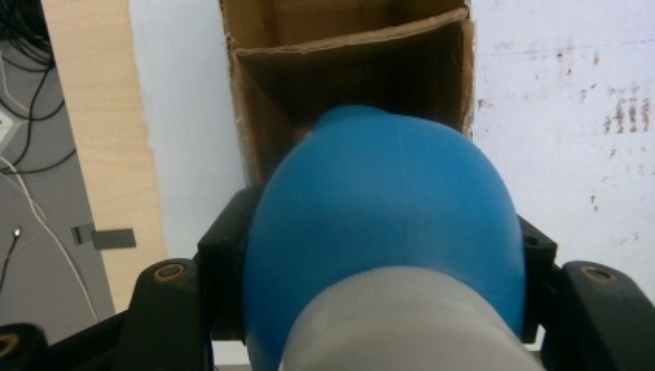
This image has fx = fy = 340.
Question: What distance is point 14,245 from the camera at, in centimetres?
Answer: Its depth is about 104.8 centimetres.

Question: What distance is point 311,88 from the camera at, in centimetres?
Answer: Its depth is about 29.5 centimetres.

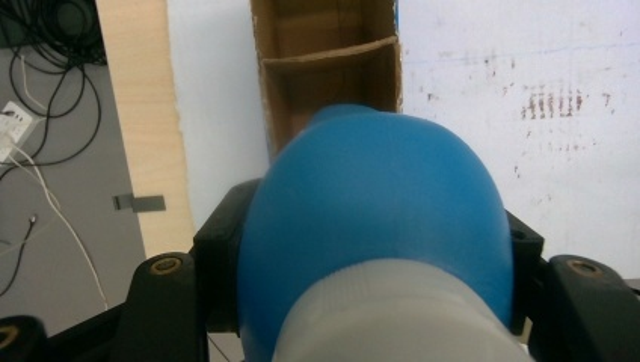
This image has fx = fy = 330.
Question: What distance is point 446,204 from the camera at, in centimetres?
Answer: Its depth is about 7.0 centimetres.

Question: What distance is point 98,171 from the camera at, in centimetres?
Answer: Its depth is about 108.2 centimetres.

